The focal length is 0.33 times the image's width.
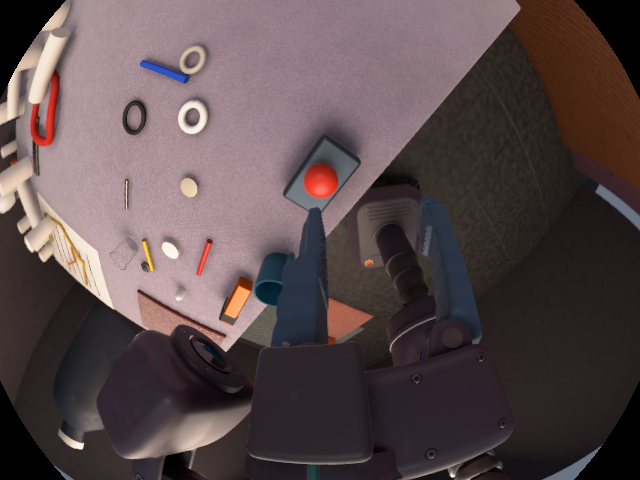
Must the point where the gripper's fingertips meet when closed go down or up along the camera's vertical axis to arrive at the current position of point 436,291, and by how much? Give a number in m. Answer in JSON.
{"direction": "down", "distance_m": 0.051}

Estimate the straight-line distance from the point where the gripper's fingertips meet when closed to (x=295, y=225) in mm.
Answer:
251

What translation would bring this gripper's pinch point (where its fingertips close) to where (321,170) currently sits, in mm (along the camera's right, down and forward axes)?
(-1, -87, 100)

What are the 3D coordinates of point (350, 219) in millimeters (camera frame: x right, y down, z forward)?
(158, -106, 1080)

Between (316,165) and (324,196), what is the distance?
5.0 centimetres

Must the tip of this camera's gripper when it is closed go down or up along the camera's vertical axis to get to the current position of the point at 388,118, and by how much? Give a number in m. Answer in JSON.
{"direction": "up", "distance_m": 0.199}

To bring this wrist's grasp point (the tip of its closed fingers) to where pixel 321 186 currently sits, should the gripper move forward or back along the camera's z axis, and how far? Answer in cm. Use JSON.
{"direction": "forward", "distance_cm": 10.5}

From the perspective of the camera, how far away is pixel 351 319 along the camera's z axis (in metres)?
1.86

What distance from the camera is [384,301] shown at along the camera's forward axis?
1741 mm

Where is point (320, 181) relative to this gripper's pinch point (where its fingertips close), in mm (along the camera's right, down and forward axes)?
(-3, -70, 101)

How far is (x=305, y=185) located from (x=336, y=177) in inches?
1.96

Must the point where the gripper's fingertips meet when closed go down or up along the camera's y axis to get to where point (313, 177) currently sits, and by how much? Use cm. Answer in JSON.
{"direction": "up", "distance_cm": 7.6}

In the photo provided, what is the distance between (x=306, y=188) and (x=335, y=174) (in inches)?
1.98

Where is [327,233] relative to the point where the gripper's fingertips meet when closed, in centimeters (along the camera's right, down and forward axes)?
(1.3, 0.3, 25.7)

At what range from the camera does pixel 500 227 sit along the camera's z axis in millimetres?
1288

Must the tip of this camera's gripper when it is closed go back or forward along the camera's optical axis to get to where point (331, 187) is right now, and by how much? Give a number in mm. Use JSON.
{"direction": "forward", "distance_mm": 109}

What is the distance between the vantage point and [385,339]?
85.79 inches

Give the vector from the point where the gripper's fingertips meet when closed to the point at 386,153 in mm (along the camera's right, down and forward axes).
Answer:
(120, -144, 153)

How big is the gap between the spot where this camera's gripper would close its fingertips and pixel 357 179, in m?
0.22

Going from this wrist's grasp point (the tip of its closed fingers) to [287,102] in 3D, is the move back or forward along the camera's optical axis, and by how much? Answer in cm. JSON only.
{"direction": "forward", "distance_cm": 10.0}
